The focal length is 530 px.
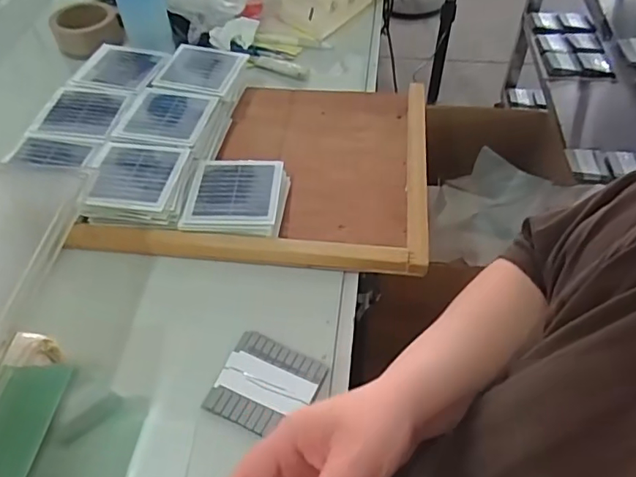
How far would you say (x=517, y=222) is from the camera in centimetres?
112.5

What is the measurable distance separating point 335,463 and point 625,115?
4.939 feet

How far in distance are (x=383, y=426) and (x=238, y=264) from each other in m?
0.286

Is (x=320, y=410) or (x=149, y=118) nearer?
(x=320, y=410)

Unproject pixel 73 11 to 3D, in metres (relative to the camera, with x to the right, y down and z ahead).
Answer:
(-0.384, -0.357, 0.831)

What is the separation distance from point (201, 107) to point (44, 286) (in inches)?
11.08

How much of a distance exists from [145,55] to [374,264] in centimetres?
45.0

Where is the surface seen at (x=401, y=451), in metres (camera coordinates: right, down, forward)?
(0.047, 0.120, 0.298)

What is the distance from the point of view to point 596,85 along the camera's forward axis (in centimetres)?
144.7

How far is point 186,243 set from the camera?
0.542 metres

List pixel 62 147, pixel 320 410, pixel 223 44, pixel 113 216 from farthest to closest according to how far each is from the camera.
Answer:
1. pixel 223 44
2. pixel 62 147
3. pixel 113 216
4. pixel 320 410

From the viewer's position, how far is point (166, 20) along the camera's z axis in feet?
2.664

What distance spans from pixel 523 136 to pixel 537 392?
952 millimetres

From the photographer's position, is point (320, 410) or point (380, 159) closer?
point (320, 410)

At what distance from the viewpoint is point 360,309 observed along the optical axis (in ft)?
1.677

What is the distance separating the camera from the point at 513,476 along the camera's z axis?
0.280 metres

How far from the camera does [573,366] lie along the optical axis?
10.68 inches

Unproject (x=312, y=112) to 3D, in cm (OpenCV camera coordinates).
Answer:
(-0.8, -16.6, 69.7)

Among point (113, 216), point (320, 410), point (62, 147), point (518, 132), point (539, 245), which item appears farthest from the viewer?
point (518, 132)

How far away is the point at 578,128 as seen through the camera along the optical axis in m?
1.437

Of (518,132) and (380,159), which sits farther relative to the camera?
(518,132)

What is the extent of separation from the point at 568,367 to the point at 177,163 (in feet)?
1.384

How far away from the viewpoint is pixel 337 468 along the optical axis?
0.914 feet
